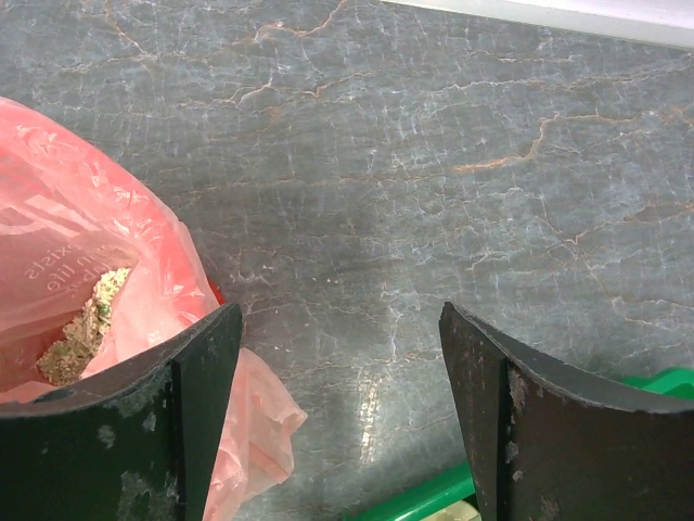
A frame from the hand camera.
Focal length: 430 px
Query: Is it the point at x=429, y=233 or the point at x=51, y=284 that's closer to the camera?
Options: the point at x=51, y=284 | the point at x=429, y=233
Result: the point at x=51, y=284
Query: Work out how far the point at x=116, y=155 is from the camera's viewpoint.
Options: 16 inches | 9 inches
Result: 16 inches
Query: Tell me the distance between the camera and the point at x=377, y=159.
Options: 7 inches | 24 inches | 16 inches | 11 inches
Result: 16 inches
